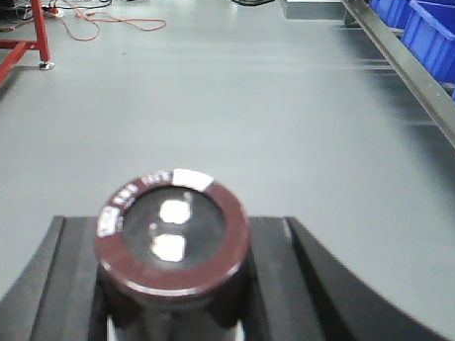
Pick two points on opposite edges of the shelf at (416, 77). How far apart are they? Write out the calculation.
Actual span ≈ 8.6 cm
Opposite edges: (406, 86), (426, 70)
Span in the image = √((426 - 406)² + (86 - 70)²) = 26 px
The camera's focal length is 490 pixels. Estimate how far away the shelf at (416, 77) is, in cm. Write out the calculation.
Distance = focal length × actual span / span in the image = 490 × 8.6 / 26 = 162.1 cm
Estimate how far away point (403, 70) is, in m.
1.78
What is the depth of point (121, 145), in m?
1.96
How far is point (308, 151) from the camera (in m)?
1.89
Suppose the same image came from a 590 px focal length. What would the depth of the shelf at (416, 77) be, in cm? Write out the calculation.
Distance = focal length × actual span / span in the image = 590 × 8.6 / 26 = 195.2 cm
